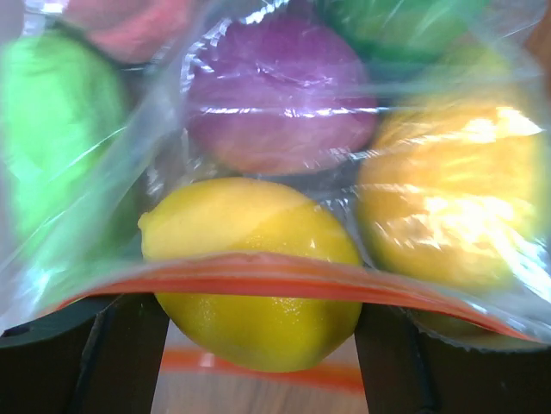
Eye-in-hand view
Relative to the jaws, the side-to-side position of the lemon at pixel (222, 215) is 0.9 cm to the left.
